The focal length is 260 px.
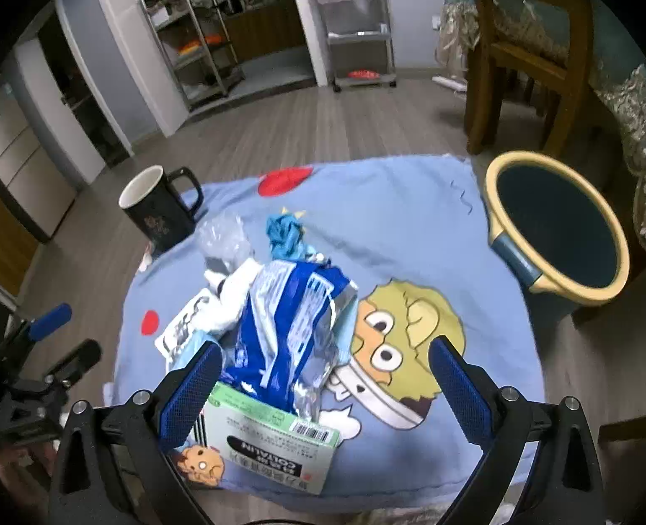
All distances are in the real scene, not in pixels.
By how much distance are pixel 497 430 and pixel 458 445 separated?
156mm

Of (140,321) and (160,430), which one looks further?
(140,321)

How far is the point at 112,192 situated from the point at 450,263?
1866 mm

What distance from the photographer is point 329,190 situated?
34.9 cm

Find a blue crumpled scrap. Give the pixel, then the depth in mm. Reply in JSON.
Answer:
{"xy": [284, 232], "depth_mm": 282}

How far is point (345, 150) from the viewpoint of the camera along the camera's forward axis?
81.4 cm

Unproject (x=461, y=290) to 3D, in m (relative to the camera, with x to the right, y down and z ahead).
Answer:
(0.137, 0.028, 0.229)

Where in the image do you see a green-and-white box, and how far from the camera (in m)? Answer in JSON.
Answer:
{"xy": [267, 441], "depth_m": 0.148}

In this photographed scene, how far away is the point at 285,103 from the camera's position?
1203mm

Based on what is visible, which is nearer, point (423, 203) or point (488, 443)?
point (488, 443)

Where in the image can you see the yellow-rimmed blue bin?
(556, 228)

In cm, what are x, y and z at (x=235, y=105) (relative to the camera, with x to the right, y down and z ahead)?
(-58.6, -105.0, 141.7)

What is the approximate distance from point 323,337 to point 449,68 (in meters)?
0.912

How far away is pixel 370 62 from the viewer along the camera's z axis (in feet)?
3.636

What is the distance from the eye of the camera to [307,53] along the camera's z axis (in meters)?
2.135

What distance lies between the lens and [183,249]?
338 millimetres

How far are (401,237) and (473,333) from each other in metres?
0.132

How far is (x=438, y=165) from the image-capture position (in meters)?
0.331

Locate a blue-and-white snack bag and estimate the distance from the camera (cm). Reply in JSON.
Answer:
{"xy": [288, 320], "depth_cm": 21.0}

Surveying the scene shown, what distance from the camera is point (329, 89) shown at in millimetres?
1222

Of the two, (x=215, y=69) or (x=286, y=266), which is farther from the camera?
(x=215, y=69)
